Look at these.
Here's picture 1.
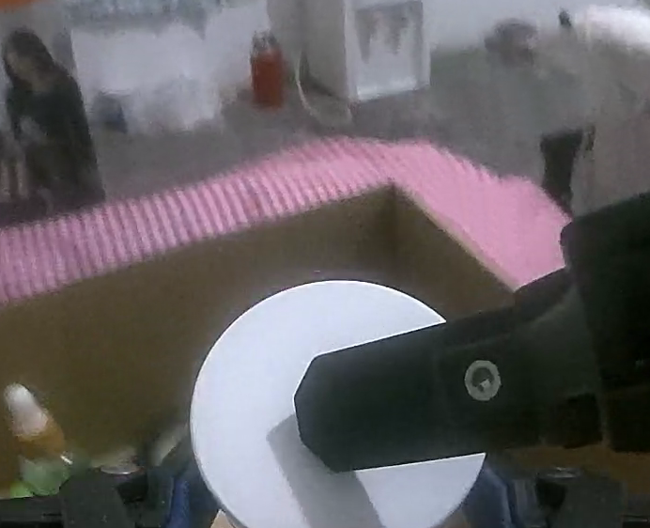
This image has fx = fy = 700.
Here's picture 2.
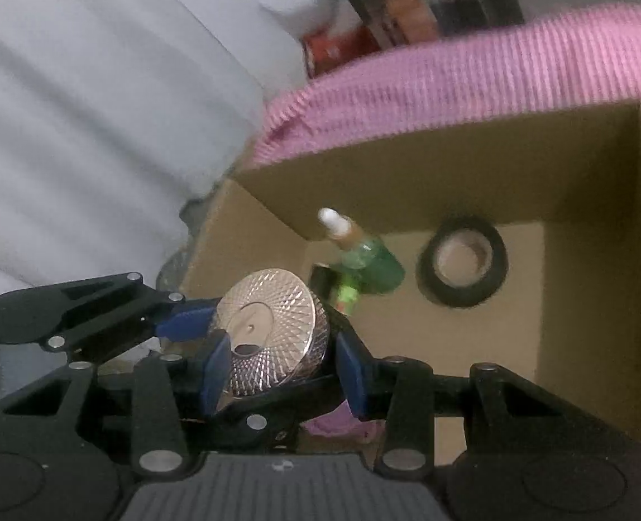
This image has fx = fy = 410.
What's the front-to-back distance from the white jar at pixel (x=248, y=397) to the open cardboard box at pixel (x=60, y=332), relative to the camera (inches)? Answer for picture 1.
7.8 inches
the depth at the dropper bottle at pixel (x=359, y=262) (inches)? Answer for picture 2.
11.3 inches
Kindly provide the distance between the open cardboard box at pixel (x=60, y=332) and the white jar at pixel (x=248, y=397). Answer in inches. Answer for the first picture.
8.9 inches
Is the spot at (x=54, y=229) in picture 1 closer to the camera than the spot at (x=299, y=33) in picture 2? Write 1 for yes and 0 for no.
1
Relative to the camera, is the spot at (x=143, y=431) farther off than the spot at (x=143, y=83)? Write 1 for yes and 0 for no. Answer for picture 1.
0
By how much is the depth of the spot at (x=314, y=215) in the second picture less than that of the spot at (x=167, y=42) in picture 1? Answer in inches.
53.7 inches
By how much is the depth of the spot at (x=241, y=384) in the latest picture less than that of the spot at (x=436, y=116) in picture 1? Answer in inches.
61.6 inches
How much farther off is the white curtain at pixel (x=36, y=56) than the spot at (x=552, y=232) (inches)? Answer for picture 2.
22.7 inches
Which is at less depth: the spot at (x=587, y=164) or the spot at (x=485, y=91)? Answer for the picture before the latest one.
The spot at (x=587, y=164)
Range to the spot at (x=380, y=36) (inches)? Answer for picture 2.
40.6 inches
